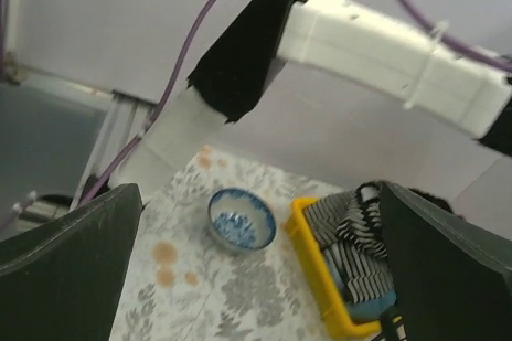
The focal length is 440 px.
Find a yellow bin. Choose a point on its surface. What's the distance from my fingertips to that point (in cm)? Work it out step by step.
Where the fingertips would meet: pixel (259, 194), depth ≈ 14.9 cm
Yellow bin: pixel (340, 323), depth ≈ 65.1 cm
Forward = object depth - fingertip depth = 65.1 - 14.9 = 50.2 cm
Right of the fingertips ≈ 11.8 cm
Down from the fingertips ≈ 26.0 cm
Straight-line distance = √(forward² + right² + down²) = √(50.2² + 11.8² + 26.0²) = 57.8 cm
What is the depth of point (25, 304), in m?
0.078
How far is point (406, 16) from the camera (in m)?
0.758
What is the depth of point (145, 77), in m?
0.830
